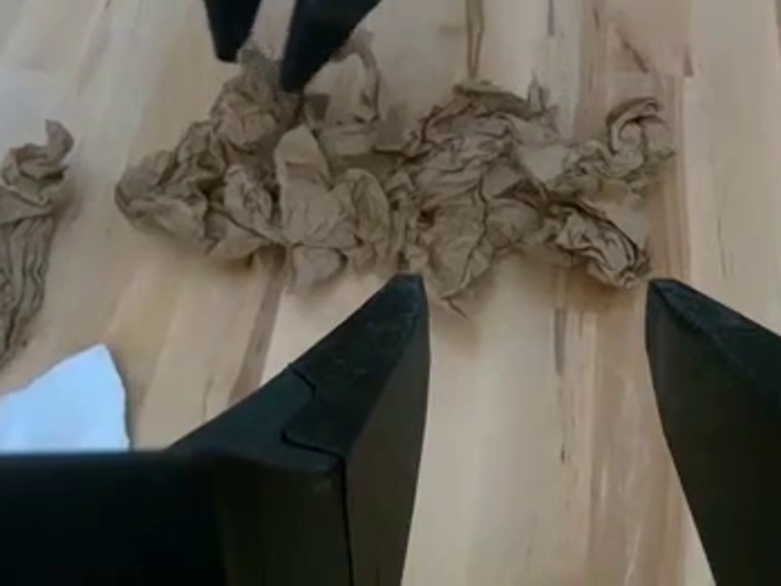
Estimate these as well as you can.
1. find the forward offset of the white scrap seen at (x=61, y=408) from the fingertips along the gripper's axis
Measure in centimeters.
The white scrap seen at (x=61, y=408): 13.8 centimeters.
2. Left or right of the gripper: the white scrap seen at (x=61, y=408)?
From what I can see, left.
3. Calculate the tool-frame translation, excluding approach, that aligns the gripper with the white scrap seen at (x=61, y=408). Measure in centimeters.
Move 17.4 centimeters left and 12.0 centimeters down.
